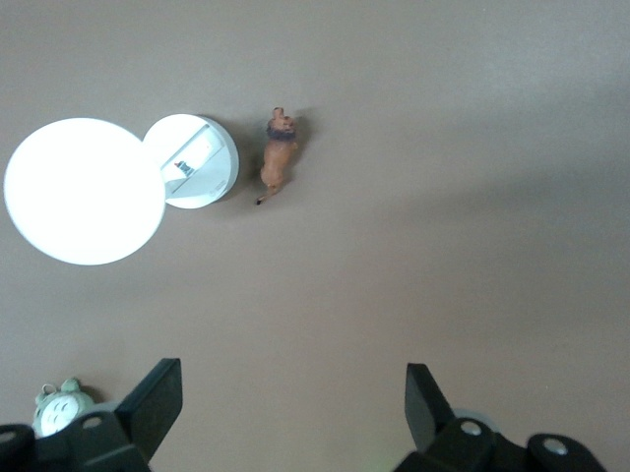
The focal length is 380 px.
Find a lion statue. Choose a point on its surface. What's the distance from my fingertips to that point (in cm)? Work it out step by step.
Where the fingertips would meet: at (294, 384), depth ≈ 16.4 cm
Lion statue: at (278, 157), depth ≈ 44.9 cm
Ahead = object depth − fingertip depth = 44.9 − 16.4 = 28.5 cm
Right of the fingertips ≈ -3.7 cm
Down from the fingertips ≈ -15.9 cm
Straight-line distance = √(ahead² + right² + down²) = √(28.5² + (-3.7)² + (-15.9)²) = 32.8 cm
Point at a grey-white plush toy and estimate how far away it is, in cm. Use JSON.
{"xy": [60, 405], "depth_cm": 58.9}
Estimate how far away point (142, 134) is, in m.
0.507
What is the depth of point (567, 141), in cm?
47.2
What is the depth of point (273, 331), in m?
0.577
